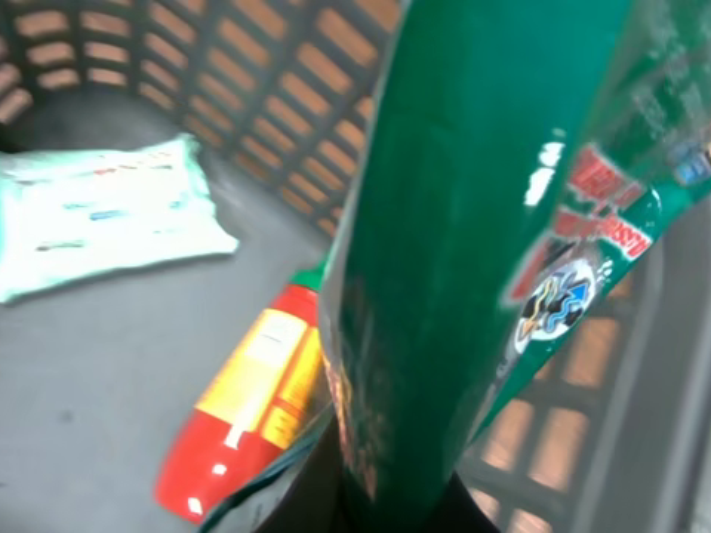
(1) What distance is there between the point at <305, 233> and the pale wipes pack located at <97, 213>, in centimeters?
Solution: 12.8
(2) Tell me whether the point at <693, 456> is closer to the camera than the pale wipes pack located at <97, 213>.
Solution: yes
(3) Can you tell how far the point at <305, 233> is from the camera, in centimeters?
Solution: 33.8
